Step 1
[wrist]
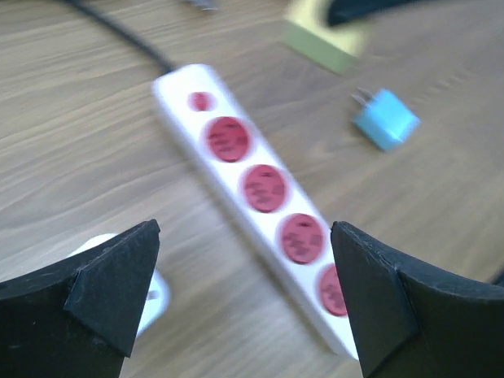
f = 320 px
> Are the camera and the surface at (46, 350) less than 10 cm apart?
Yes
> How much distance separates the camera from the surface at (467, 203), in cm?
~31.7 cm
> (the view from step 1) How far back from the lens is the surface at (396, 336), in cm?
~8.4 cm
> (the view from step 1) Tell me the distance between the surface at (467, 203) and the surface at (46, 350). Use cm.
~36.2 cm
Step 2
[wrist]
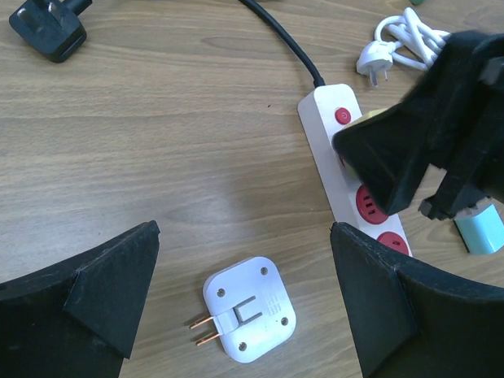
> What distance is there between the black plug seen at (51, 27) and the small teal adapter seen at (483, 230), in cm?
~41.4 cm
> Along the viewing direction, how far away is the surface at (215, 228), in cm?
~24.5 cm
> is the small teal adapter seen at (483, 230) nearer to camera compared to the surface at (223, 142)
No
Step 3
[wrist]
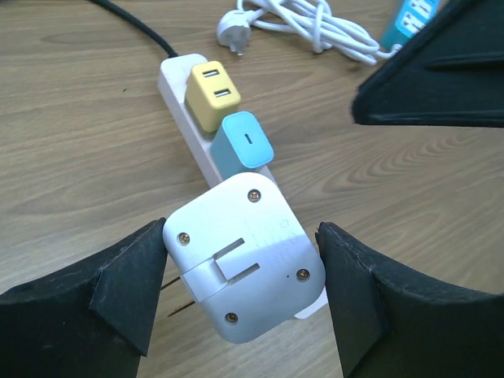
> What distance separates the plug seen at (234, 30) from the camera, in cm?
~32.4 cm
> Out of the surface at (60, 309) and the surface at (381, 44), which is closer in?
The surface at (60, 309)
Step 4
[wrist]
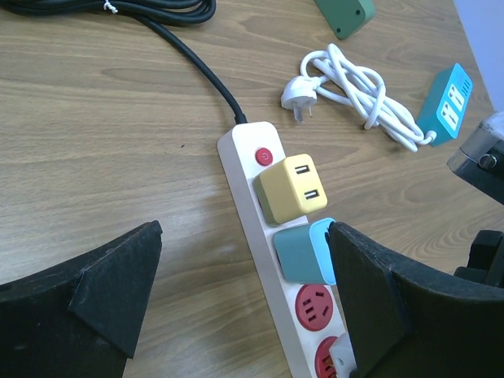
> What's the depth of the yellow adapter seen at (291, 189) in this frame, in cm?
~20.8 cm
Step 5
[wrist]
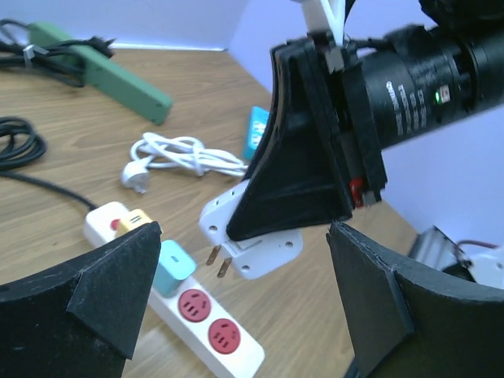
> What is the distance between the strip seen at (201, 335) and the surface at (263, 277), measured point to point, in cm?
~14.1 cm
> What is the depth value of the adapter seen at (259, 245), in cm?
~22.1 cm
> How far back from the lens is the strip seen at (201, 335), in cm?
~32.4 cm
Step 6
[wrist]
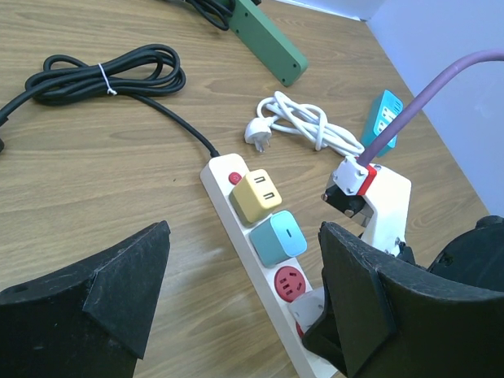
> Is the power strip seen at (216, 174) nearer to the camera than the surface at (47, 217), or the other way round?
The surface at (47, 217)
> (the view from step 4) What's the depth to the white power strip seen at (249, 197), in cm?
~24.9 cm
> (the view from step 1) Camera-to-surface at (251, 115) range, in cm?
~28.0 cm
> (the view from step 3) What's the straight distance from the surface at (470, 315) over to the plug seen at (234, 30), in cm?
~33.5 cm
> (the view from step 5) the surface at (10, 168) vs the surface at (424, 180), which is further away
The surface at (424, 180)
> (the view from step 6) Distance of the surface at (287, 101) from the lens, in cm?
~45.6 cm
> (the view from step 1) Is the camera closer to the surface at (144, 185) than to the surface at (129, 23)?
Yes
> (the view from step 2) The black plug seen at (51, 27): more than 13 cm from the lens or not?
Yes
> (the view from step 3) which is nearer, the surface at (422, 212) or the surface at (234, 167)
The surface at (234, 167)
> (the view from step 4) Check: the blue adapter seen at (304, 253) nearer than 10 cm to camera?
No
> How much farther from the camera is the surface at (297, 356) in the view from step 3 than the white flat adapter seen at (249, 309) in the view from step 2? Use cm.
3.5 cm
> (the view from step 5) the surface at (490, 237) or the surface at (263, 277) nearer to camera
The surface at (263, 277)
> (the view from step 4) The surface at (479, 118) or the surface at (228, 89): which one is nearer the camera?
The surface at (228, 89)
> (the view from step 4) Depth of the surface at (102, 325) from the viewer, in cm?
~9.4 cm
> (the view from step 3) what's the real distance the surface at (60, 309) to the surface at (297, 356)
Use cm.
~23.6 cm
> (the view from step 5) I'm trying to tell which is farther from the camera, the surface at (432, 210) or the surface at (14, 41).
The surface at (432, 210)
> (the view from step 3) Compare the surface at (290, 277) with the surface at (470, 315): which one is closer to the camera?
The surface at (470, 315)
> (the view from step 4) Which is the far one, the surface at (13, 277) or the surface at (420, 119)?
The surface at (420, 119)
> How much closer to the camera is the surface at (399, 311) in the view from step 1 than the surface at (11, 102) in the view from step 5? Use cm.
36.2 cm
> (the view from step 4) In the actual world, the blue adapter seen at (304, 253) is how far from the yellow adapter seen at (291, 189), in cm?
~4.4 cm
